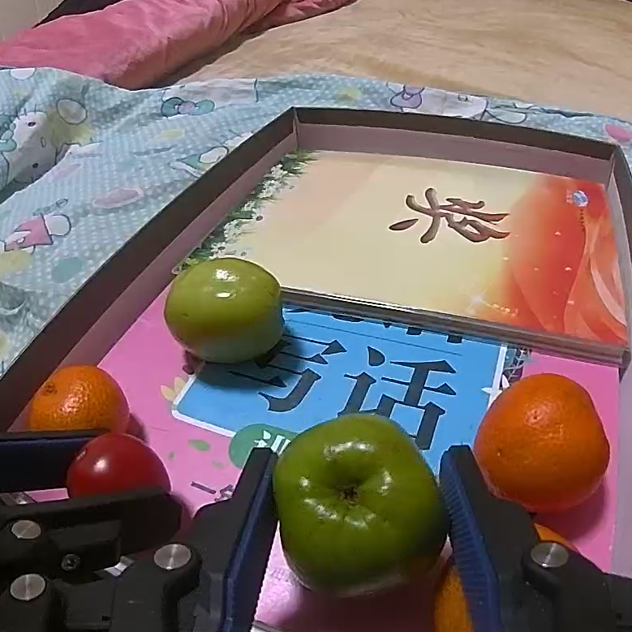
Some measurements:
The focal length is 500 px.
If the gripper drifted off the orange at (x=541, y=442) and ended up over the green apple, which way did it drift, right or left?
left

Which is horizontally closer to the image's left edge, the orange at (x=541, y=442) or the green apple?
the green apple

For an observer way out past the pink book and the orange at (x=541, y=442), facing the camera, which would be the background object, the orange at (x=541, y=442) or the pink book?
the orange

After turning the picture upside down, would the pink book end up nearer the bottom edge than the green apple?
yes

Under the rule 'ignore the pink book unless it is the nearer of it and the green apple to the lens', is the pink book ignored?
yes

